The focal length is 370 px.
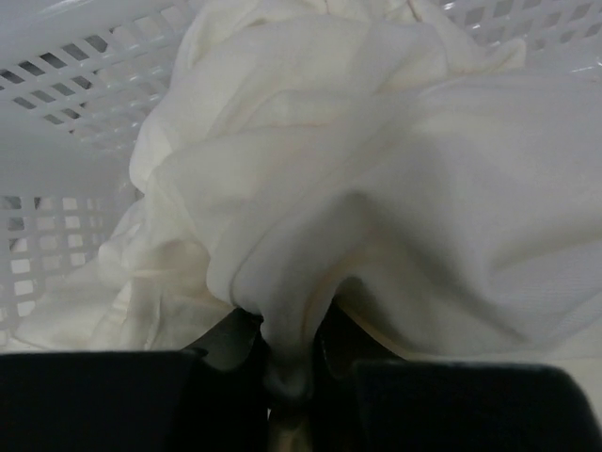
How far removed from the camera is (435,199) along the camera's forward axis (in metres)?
0.10

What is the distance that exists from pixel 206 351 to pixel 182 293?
0.05 metres

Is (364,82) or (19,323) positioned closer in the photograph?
(364,82)

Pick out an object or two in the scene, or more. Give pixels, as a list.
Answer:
- white garment [376,170]

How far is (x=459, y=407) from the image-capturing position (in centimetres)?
3.1

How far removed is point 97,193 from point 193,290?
0.418 feet

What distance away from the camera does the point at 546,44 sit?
145 millimetres

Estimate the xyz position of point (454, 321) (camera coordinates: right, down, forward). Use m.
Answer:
(0.045, 0.027, 0.107)

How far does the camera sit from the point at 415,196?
0.318 feet

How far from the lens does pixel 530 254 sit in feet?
0.35

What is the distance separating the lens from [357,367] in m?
0.04

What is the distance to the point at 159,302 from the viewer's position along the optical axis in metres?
0.11

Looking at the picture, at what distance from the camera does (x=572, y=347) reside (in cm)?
11.5

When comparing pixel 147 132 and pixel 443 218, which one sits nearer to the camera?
pixel 443 218

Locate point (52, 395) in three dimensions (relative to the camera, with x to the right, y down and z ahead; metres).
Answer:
(-0.022, 0.014, 0.032)

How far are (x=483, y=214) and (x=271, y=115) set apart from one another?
70 mm

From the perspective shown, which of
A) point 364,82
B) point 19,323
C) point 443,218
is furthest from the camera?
point 19,323

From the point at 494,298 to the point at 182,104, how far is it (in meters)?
0.12
